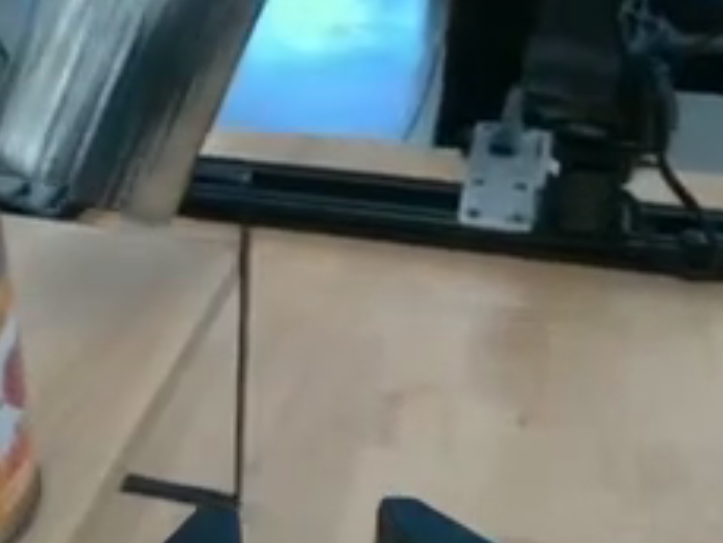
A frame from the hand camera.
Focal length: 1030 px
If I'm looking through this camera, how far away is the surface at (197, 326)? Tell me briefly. The estimated depth of the surface at (197, 326) from the camera is 38.2 cm.
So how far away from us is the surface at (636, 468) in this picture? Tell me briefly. The estimated depth of the surface at (636, 468) from the camera is 55.5 cm.
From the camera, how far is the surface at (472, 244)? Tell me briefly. The surface at (472, 244) lies at roughly 75.7 cm from the camera.
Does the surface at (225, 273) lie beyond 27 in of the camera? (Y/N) N
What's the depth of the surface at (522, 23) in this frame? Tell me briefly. The range from the camera to the surface at (522, 23) is 101.6 cm.
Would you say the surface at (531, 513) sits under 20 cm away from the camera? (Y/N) N
